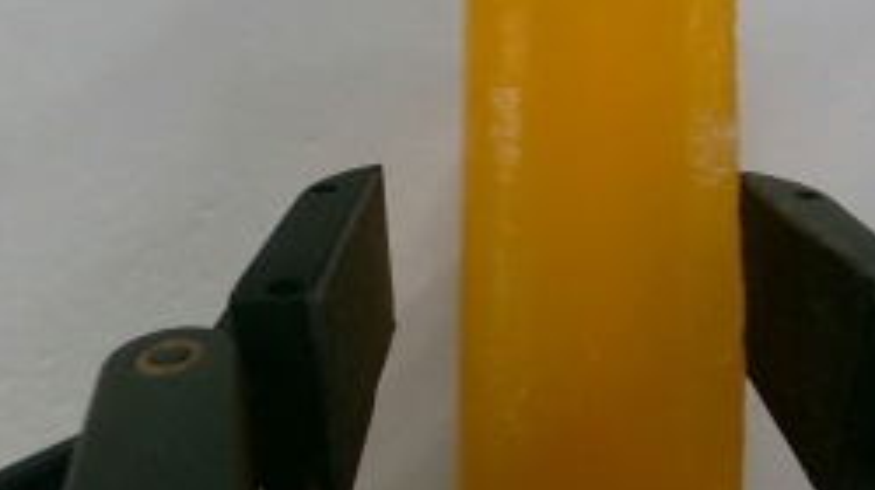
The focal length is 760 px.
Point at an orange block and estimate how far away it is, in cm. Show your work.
Location: (600, 288)
Opposite edges: (464, 276), (744, 280)
Size in the image = sqrt((744 - 464)^2 + (280 - 276)^2) = 280 px
Physical size: about 2.9 cm
Distance = focal length * physical size / size in the image = 760 * 2.9 / 280 = 7.9 cm
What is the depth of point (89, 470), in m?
0.060
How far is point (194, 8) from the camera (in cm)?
14.9
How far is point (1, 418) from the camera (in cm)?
14.1
